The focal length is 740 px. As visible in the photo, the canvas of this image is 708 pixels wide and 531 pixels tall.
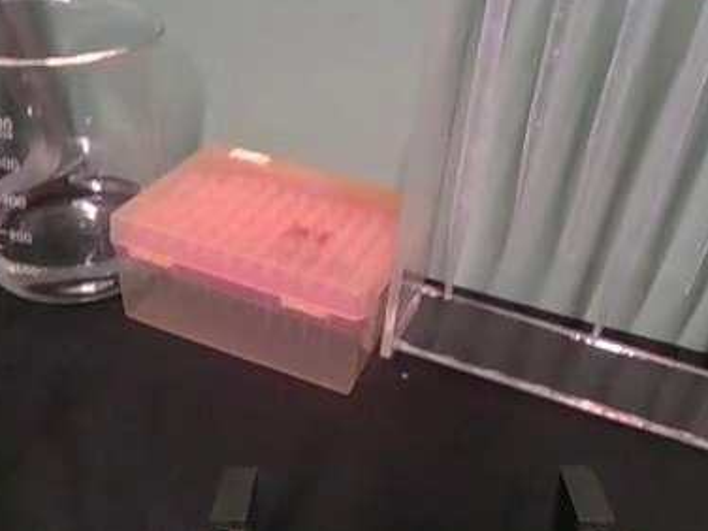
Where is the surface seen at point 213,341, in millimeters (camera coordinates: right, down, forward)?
(-61, 33, 325)

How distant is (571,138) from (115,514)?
234 mm

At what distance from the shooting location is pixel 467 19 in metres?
0.30

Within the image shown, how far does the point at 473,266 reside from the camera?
0.37 m

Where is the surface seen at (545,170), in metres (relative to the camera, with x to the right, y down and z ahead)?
(0.086, -0.043, 0.332)

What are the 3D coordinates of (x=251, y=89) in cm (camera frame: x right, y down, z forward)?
(-5.0, -8.7, 36.6)

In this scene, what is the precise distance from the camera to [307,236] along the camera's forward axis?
1.029 ft

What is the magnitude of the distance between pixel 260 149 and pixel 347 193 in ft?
0.21

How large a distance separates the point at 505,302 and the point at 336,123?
12.2 cm

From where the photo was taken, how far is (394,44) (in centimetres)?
32.8

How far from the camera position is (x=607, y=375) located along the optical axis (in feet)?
1.09

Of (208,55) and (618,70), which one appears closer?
(618,70)

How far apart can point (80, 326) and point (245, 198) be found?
0.09 metres

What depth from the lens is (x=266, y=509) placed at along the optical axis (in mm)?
263

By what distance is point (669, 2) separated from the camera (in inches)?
10.78

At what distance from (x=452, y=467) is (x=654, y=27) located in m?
0.19

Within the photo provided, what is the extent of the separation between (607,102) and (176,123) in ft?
0.71

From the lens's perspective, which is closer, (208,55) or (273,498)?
(273,498)

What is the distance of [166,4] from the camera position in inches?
14.11

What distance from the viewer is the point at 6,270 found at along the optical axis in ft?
1.09
